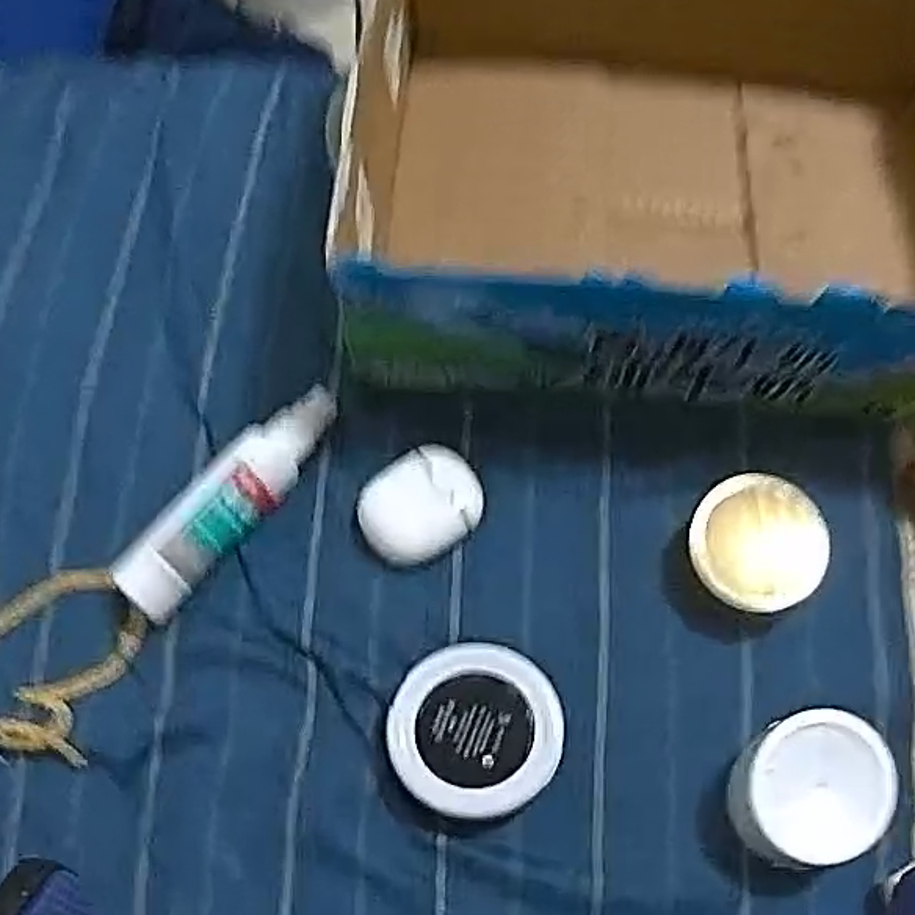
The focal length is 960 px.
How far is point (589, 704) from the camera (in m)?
0.417
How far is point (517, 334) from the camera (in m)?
0.400
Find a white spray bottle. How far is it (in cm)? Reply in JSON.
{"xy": [226, 503], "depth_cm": 41.6}
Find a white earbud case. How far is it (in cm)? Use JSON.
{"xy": [422, 503], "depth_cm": 42.5}
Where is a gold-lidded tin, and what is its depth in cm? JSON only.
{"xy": [762, 539], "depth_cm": 41.8}
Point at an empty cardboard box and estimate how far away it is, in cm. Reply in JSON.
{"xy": [688, 179], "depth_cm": 50.3}
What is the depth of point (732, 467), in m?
0.451
